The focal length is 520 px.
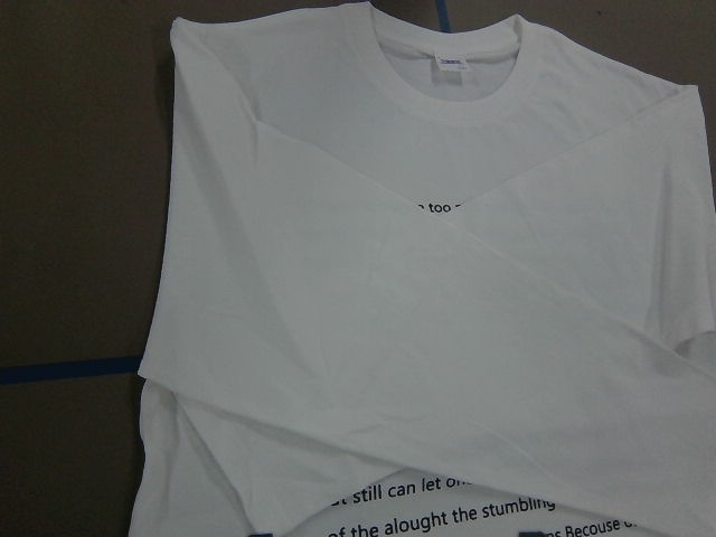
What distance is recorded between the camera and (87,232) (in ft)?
1.128

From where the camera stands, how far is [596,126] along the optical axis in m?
0.490

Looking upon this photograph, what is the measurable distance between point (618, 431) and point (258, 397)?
0.885 feet

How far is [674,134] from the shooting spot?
0.512m

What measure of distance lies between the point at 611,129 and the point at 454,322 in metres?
0.264

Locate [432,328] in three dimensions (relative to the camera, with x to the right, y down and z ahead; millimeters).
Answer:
(54, 42, 383)

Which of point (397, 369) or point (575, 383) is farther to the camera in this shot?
point (575, 383)

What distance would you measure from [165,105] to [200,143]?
4.0 centimetres

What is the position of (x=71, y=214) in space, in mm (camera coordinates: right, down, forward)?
(-191, -38, 345)

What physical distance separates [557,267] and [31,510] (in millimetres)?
397

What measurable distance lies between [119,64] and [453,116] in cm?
27.0

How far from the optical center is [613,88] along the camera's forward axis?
51.3 cm

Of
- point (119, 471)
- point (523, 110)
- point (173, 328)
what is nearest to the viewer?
point (119, 471)

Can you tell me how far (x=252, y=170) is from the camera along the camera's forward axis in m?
0.387

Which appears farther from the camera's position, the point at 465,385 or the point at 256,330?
the point at 465,385

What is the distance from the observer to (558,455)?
1.231 ft

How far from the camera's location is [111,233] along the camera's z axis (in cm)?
34.8

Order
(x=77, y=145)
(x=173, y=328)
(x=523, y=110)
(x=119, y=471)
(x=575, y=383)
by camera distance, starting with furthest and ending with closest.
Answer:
(x=523, y=110)
(x=575, y=383)
(x=77, y=145)
(x=173, y=328)
(x=119, y=471)

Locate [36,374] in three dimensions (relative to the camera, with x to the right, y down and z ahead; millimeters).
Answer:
(-192, 61, 310)

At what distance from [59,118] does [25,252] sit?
0.101 metres

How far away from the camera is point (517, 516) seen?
1.170 feet

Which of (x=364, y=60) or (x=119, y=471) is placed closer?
(x=119, y=471)

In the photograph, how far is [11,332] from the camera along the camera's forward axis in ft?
1.028
